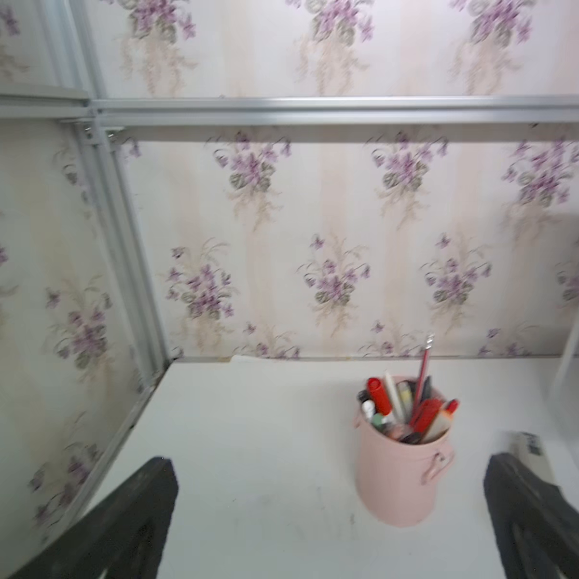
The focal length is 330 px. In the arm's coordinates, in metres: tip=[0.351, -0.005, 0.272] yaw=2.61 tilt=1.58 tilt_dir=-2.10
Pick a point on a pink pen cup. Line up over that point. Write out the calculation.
Pink pen cup: at (398, 475)
Where the gripper would land: below the image
Error right in the image: about 0.060 m
Error up in the image: about 0.142 m
Image right, in the arm's axes = (cos(yaw), sin(yaw)) = (cos(2.61), sin(2.61)) = (-0.862, 0.507)
Image up, in the arm's axes = (-sin(yaw), cos(yaw)) = (-0.507, -0.862)
Move = error right * image right + error up * image up = 0.060 * (-0.862, 0.507) + 0.142 * (-0.507, -0.862) = (-0.124, -0.092) m
Target = tip + move = (0.351, -0.005) + (-0.124, -0.092) = (0.227, -0.097) m
Distance to move = sqrt((-0.124)^2 + (-0.092)^2) = 0.154 m
Lined up already (within 0.02 m)? 0.154 >= 0.02, so no
